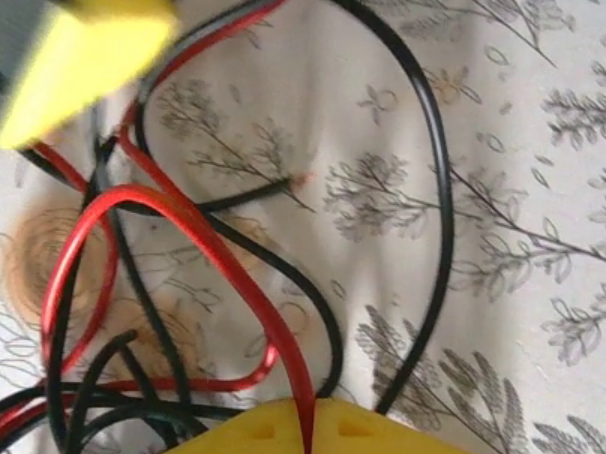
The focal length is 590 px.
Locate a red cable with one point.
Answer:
(207, 237)

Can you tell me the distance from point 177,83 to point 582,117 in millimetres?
113

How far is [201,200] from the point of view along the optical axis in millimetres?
169

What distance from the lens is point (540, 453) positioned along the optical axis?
140mm

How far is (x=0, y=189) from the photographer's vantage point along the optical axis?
0.609 feet

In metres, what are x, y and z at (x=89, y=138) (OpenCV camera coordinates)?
(-0.066, -0.027, 0.180)

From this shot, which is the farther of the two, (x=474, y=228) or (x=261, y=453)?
(x=474, y=228)

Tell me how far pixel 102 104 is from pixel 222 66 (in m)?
0.04

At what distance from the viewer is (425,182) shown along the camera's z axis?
0.15m

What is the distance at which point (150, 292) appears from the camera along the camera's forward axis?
6.66 inches

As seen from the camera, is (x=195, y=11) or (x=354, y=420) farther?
(x=195, y=11)

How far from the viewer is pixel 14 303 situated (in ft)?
0.59

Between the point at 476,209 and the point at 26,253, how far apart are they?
0.13m

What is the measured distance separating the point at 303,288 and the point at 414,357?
0.03m

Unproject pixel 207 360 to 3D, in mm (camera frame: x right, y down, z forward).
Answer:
(-26, 37, 163)

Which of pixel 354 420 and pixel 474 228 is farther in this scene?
pixel 474 228

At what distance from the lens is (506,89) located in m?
0.15

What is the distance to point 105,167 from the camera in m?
0.17
